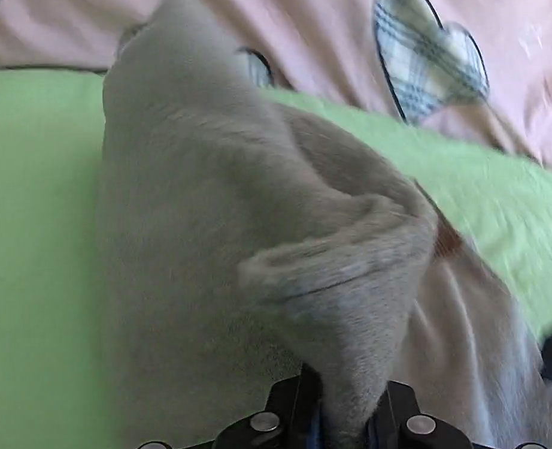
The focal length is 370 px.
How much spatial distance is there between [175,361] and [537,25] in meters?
0.660

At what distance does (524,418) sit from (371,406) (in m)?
0.196

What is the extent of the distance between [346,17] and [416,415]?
16.95 inches

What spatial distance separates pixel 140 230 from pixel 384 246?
0.116m

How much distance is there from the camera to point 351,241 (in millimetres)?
91

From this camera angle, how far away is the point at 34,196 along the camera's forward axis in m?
0.249

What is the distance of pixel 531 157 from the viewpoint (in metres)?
0.519

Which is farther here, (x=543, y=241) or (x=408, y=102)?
(x=408, y=102)

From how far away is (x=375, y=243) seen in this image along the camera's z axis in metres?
0.090

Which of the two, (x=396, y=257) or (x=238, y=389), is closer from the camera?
(x=396, y=257)

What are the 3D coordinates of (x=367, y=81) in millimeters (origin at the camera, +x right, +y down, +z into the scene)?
(112, -188, 443)

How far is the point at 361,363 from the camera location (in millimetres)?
83

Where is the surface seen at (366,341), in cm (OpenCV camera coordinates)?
(2.1, 2.8, 8.4)

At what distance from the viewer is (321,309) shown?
0.084 metres

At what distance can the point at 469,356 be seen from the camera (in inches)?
7.99

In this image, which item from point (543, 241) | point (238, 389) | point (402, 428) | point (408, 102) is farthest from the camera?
point (408, 102)

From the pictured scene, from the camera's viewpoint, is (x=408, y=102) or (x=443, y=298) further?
(x=408, y=102)

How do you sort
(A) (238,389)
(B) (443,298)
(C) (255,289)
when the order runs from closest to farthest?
(C) (255,289)
(A) (238,389)
(B) (443,298)

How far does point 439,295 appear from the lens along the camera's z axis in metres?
0.256

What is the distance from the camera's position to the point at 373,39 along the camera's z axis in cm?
40.5

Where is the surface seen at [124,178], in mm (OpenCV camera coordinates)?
(-79, -24, 179)

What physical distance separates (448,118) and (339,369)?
509 mm

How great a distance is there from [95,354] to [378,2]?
1.474 ft
